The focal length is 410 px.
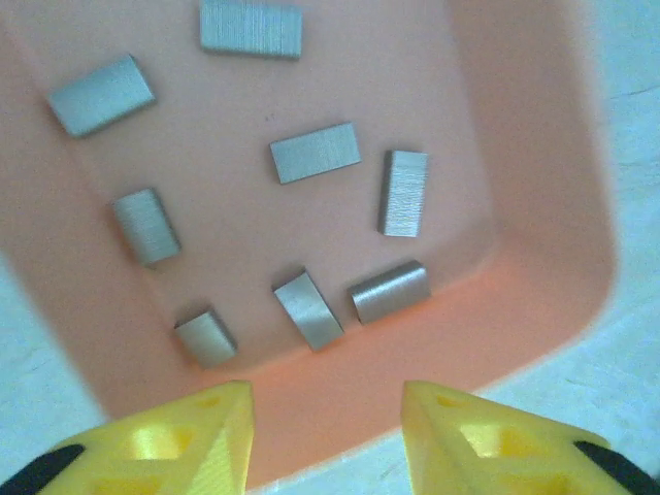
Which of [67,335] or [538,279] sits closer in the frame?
[67,335]

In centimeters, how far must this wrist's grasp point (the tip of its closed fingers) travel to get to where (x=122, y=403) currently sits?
4.8

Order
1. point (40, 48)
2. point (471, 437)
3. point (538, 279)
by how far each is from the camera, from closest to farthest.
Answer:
point (471, 437), point (40, 48), point (538, 279)

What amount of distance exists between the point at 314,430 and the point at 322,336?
33 mm

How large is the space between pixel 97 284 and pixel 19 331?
0.146ft

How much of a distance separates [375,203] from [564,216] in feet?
0.180

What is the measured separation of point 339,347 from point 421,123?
3.09 inches

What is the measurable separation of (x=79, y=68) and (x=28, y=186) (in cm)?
3.9

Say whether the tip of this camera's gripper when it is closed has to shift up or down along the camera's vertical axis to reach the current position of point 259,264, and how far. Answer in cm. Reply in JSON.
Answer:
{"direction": "up", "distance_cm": 3.0}

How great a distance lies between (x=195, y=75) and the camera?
0.113 meters

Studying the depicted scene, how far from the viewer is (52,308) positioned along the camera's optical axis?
0.083 m

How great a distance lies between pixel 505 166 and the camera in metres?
0.127

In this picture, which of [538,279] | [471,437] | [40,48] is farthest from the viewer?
[538,279]

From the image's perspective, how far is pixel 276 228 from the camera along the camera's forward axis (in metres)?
0.129

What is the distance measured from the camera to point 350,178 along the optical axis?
130 millimetres

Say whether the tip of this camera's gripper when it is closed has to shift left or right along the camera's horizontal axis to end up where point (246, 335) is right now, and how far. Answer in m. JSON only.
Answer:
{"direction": "left", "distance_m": 0.027}

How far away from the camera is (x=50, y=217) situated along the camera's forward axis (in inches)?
3.66

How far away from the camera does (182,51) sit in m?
0.111

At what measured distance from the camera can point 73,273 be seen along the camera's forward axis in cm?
9.4

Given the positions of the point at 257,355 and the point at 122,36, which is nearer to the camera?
the point at 122,36

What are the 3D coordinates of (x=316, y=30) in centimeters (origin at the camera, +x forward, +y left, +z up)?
(11.6, 0.2, 6.3)

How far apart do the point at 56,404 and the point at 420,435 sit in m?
0.119

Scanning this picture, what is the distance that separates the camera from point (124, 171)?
0.116m

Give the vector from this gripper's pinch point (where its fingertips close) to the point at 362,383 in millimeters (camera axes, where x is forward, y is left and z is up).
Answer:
(29, -11, -5)

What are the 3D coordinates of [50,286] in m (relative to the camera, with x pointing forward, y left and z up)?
(0.085, 0.058, -0.008)

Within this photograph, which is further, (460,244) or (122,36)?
(460,244)

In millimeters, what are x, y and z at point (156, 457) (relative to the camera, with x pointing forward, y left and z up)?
(72, 30, -37)
